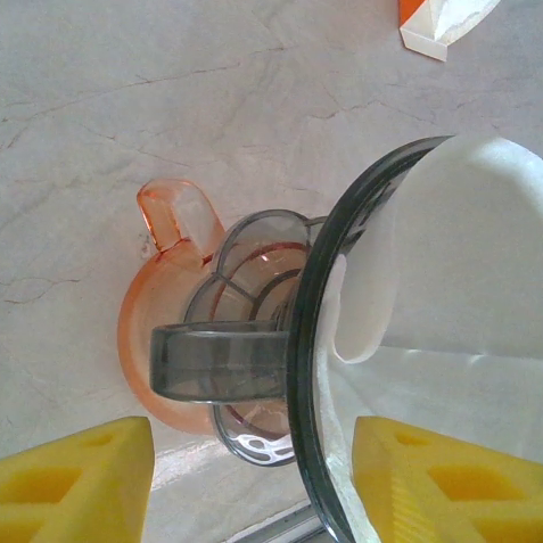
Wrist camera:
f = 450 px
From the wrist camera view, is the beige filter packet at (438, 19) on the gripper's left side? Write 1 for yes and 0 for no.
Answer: 0
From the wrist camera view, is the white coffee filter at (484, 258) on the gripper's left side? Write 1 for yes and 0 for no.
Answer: 0
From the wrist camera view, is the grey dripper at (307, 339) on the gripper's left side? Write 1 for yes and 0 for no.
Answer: 0
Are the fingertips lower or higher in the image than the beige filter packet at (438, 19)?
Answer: lower
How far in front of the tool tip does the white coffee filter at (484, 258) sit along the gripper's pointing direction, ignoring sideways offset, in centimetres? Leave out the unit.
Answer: 4.6
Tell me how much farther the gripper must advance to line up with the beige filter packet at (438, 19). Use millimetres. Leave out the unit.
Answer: 318
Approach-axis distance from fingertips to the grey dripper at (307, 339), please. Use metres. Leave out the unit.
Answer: 0.009
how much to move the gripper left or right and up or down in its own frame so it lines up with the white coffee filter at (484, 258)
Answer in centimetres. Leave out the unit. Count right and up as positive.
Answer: (6.6, 2.0)
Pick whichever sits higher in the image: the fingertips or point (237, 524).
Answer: the fingertips
